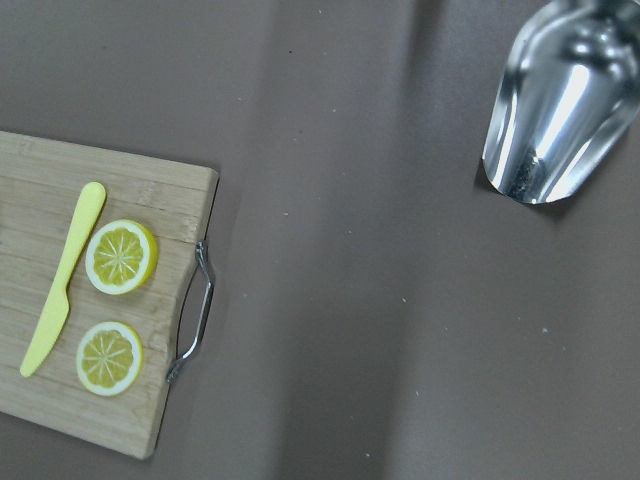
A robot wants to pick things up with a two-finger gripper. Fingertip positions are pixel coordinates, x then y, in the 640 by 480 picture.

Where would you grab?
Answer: [[117, 306], [134, 209]]

